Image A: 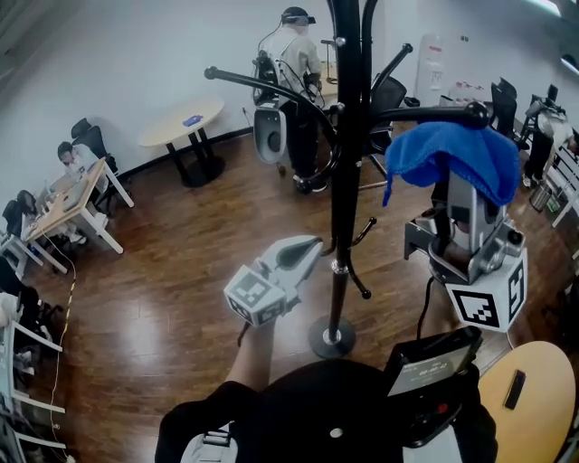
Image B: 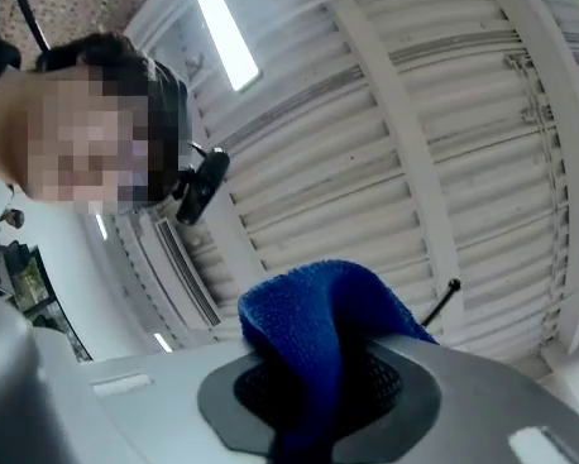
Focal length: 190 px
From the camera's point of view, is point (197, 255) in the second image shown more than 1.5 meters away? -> yes
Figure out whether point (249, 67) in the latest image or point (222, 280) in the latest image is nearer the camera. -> point (249, 67) in the latest image
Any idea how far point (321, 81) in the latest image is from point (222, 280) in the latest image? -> 2.40 meters
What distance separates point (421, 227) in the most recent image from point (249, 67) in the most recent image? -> 1.70 meters
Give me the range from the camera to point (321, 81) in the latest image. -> 1.34 meters
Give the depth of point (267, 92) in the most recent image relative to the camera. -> 1.54 meters
